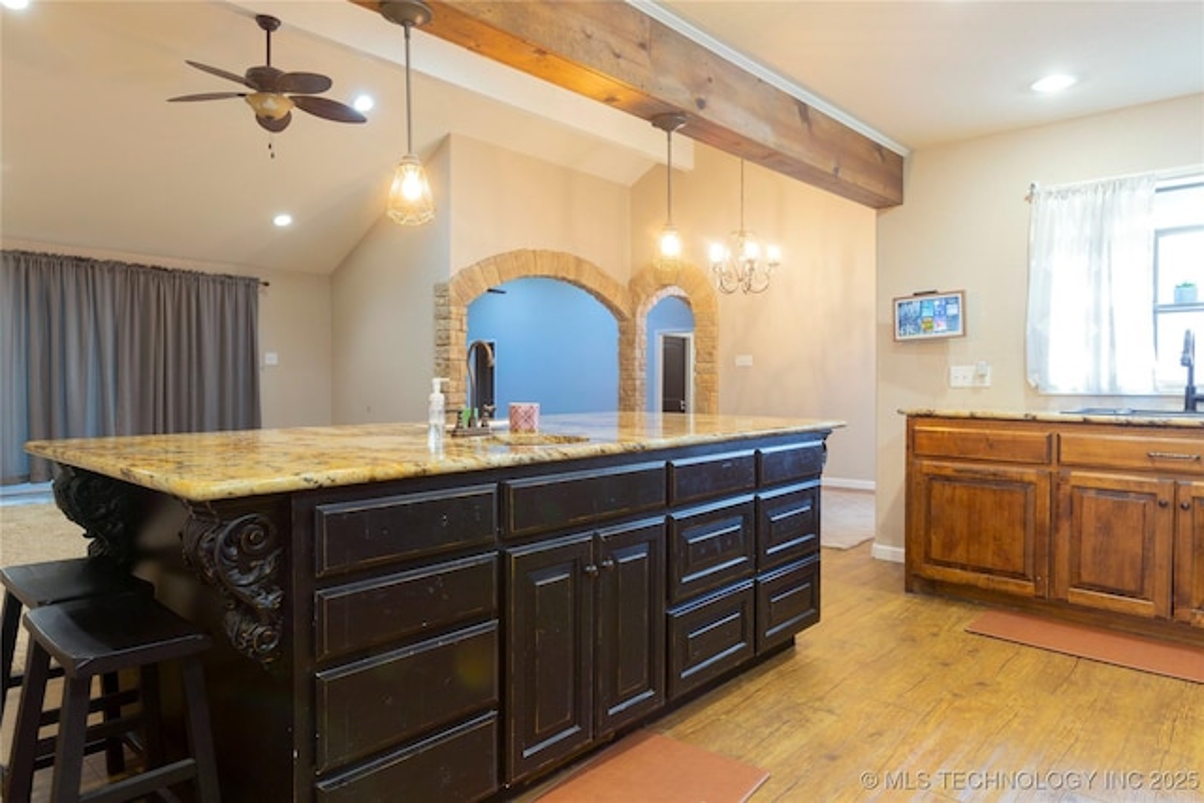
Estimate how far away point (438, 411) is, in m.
2.262
